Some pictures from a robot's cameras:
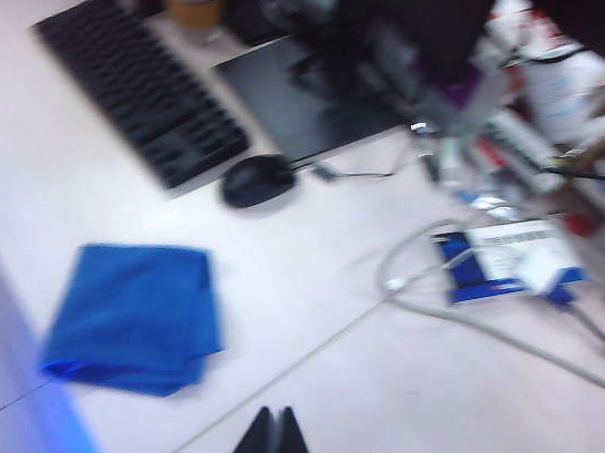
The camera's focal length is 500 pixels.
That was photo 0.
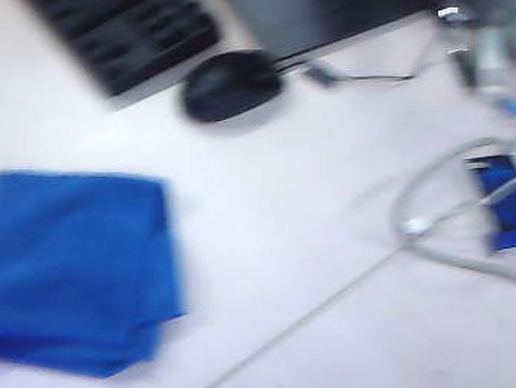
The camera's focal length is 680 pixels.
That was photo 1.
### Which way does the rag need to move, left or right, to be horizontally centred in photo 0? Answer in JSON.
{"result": "right"}

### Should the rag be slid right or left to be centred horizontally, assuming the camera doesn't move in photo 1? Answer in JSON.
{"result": "right"}

